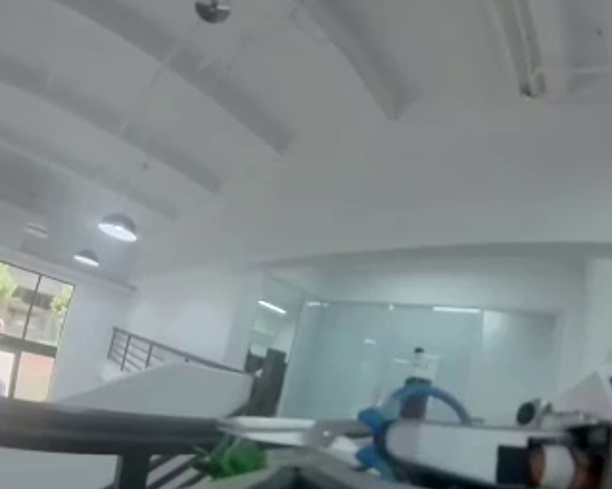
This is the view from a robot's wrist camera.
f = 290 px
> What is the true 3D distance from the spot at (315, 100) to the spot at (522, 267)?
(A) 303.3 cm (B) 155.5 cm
A
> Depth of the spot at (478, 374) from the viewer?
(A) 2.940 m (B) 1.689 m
A
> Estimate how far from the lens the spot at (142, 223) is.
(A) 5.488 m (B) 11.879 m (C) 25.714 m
A
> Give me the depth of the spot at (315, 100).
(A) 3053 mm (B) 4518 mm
A
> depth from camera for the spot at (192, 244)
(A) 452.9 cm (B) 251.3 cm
A
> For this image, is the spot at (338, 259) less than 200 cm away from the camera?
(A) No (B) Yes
A
